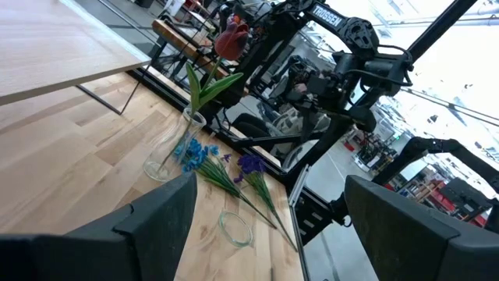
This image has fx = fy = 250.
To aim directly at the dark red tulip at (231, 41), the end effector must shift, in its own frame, up.
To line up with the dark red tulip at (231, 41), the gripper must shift left.
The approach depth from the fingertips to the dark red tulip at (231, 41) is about 239 mm.
